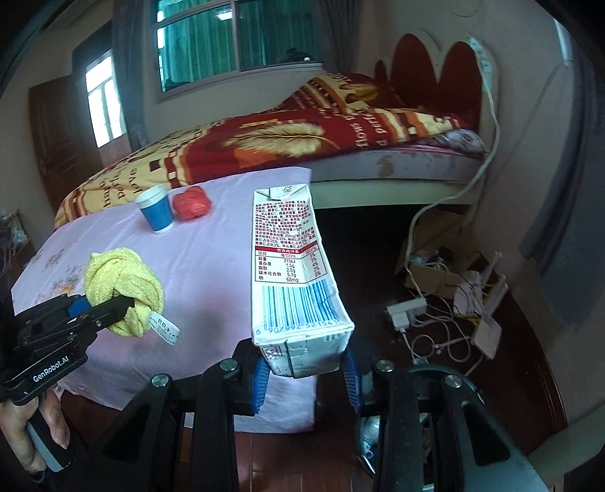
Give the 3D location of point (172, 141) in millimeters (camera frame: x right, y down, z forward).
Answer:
(-719, -651, 988)

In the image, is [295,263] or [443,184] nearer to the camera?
[295,263]

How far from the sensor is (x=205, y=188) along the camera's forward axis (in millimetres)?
551

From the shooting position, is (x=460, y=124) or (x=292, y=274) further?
(x=460, y=124)

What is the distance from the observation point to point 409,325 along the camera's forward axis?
64.7 cm

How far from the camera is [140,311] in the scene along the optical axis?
5.67 inches

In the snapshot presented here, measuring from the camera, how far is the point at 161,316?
0.528ft

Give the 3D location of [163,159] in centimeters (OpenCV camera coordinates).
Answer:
(-46.1, -33.1, 60.3)

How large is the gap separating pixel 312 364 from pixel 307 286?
0.034m

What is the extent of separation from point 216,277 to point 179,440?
0.248 meters

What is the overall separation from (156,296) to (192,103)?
2.222m

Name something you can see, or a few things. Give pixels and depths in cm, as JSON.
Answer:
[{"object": "milk carton", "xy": [289, 265], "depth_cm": 10.4}, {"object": "small white tag", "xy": [165, 326], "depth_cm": 15.8}, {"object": "bed", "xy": [340, 125], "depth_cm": 60.8}]

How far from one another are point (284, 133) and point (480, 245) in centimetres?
89.5

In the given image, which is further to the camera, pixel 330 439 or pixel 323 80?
pixel 323 80

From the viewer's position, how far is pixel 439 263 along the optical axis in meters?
0.824

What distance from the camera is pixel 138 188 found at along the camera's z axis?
2.014ft

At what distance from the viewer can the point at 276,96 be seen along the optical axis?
1623 millimetres

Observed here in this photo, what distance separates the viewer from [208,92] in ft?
5.009
